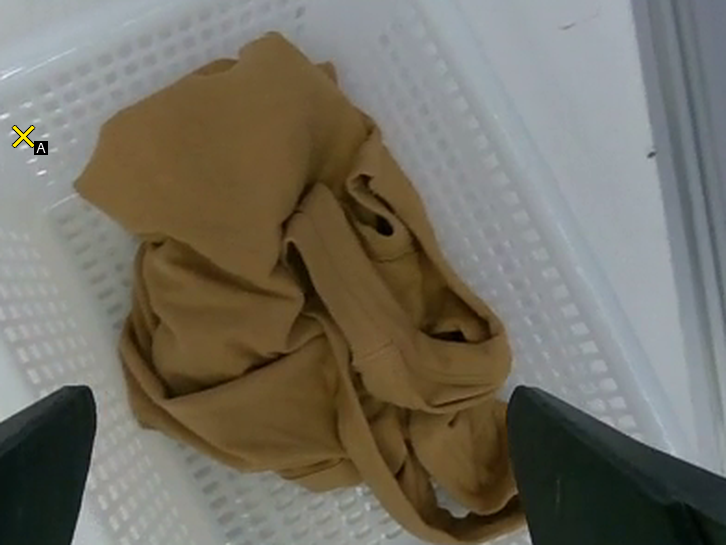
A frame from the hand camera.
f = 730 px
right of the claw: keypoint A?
Nope.
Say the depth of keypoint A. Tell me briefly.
34.1 centimeters from the camera.
